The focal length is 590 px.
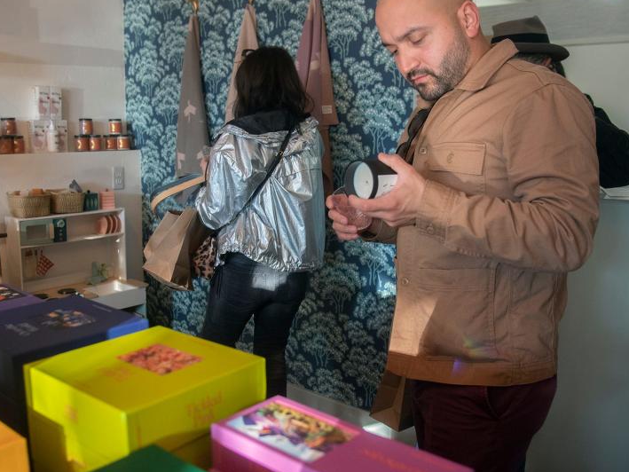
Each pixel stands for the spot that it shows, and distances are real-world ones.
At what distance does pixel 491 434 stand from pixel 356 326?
5.09ft

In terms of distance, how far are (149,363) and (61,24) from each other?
3107 mm

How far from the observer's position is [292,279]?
224 cm

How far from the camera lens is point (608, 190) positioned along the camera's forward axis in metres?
2.18

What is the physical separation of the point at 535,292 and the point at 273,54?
1.34 meters

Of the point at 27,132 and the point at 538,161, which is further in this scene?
the point at 27,132

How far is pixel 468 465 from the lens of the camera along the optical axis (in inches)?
49.0

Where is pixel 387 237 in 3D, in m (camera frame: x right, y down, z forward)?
(0.18, 0.00, 1.48)

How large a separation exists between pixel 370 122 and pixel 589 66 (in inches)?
37.8

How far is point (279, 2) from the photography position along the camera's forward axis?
9.37ft

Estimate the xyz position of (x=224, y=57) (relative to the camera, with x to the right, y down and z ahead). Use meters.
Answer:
(-0.49, -0.97, 3.14)

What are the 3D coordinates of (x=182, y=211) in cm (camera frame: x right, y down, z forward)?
(-53, -10, 232)

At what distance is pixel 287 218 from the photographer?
2.17 meters

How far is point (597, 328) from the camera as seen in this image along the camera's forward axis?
2.15m

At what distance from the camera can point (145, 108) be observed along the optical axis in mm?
3552

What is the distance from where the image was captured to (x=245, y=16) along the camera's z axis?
294 centimetres

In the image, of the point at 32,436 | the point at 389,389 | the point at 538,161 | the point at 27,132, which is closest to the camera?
the point at 32,436

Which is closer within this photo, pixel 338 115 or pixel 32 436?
pixel 32 436

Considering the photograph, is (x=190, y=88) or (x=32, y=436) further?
(x=190, y=88)

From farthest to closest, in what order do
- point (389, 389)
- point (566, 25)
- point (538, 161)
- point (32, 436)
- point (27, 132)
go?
point (27, 132)
point (566, 25)
point (389, 389)
point (538, 161)
point (32, 436)

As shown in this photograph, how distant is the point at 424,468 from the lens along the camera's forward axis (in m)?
0.60

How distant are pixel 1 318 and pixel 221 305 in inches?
51.4

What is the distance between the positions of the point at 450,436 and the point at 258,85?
138 centimetres
